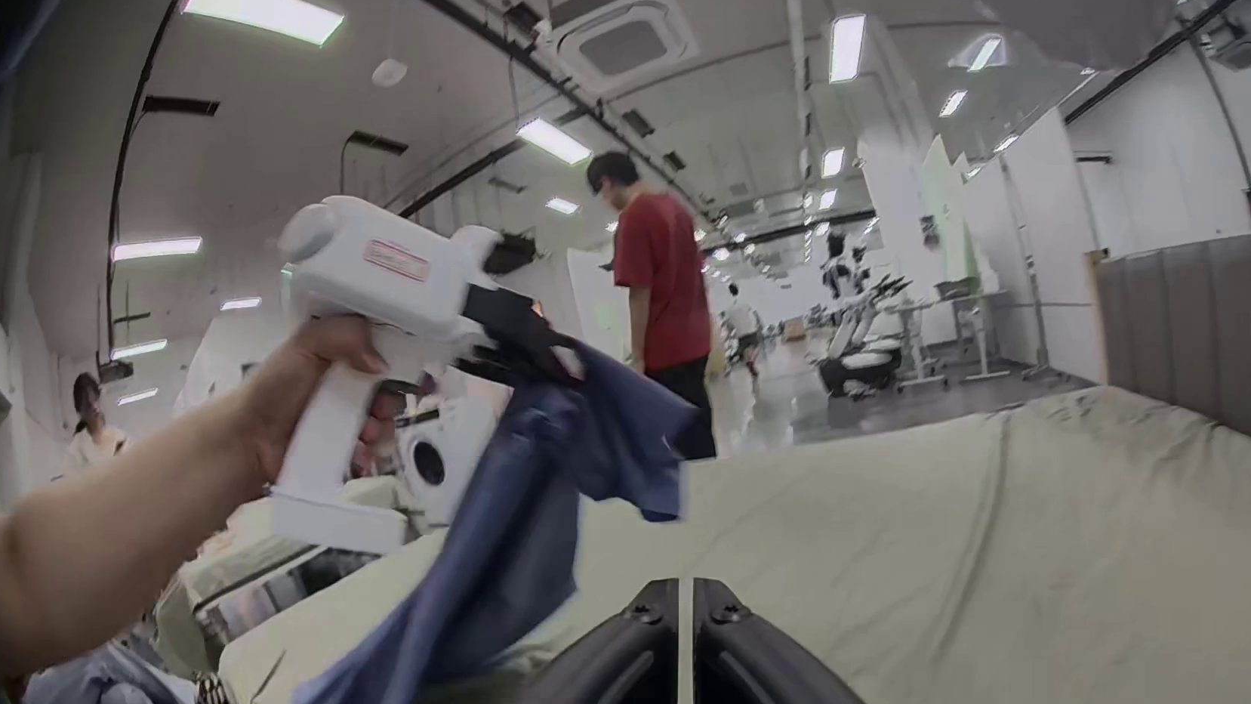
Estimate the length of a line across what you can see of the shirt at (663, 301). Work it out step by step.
Physical size ~ 67.6 cm
Opposite edges: (642, 194), (676, 365)
Size in pixels = sqrt((676 - 642)**2 + (365 - 194)**2) = 174 px
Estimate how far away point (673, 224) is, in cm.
155.0
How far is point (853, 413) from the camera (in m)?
3.391
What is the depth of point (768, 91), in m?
6.375
